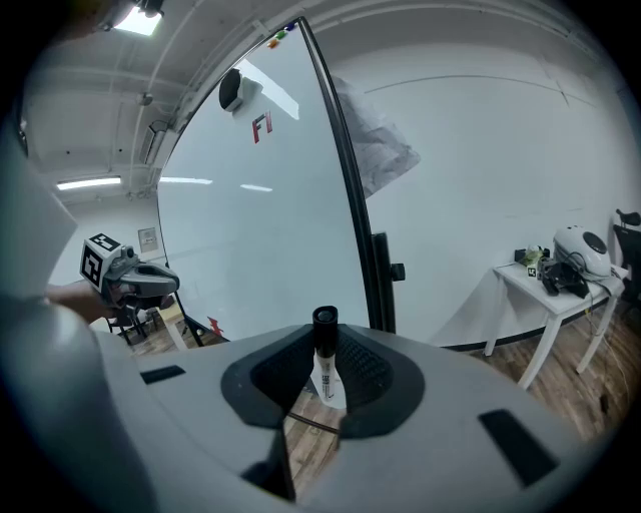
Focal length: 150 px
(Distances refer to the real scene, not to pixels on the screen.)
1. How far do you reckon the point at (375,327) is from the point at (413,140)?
0.307 metres
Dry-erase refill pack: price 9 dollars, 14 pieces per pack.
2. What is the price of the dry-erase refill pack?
The refill pack costs 9 dollars.
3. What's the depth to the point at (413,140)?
0.187 metres
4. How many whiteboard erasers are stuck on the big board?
There is one eraser on the board.
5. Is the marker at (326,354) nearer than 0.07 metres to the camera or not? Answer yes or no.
no
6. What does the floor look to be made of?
Wood or wood-look planks
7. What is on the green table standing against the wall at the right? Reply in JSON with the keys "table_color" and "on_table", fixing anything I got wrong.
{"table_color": "white, not green", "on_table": "a rounded white device and some dark items"}
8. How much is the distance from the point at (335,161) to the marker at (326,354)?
0.228 metres
